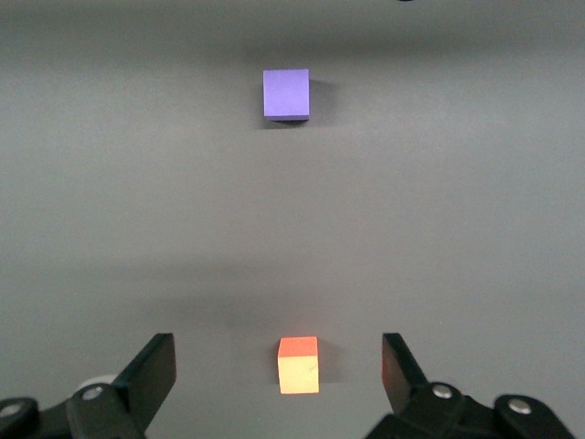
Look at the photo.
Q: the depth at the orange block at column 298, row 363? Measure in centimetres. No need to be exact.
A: 54 centimetres, roughly.
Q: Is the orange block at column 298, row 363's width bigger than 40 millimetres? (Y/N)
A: Y
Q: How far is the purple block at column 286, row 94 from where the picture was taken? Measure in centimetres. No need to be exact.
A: Roughly 48 centimetres.
